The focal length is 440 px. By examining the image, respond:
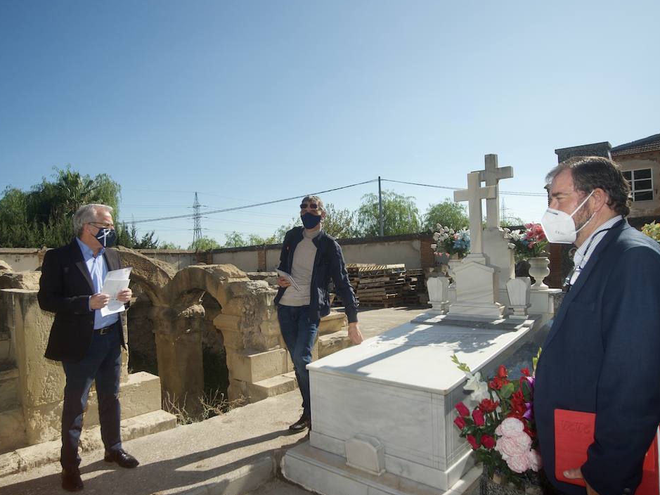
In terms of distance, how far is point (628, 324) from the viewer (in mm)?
1267

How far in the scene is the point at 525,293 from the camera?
483 centimetres

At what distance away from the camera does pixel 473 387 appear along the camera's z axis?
226cm

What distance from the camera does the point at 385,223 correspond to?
44113 mm

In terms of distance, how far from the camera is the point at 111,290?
284cm

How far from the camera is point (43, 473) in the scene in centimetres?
289

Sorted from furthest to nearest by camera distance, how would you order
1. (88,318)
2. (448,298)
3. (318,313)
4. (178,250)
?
(178,250) → (448,298) → (318,313) → (88,318)

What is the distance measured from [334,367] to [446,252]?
332 cm

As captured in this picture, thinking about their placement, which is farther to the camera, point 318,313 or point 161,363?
point 161,363

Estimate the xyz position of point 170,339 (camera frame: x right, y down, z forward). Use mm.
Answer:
(-2805, 1621, 7610)

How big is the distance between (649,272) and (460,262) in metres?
3.90

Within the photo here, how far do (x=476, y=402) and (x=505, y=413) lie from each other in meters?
0.19

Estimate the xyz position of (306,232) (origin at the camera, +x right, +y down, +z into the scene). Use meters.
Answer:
(-0.21, -0.12, 3.91)

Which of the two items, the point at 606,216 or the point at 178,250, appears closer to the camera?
the point at 606,216

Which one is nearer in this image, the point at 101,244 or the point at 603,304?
the point at 603,304

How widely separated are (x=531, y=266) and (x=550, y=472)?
15.0ft

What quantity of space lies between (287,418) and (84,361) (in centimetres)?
197

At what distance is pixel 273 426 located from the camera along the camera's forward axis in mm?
3866

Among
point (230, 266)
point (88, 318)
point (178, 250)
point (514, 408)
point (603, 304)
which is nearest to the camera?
point (603, 304)

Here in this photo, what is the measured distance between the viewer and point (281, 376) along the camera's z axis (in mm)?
5376

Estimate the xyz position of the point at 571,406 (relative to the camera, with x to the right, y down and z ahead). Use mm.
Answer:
(745, 495, 1372)

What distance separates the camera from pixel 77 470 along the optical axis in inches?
105

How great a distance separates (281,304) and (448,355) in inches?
56.9
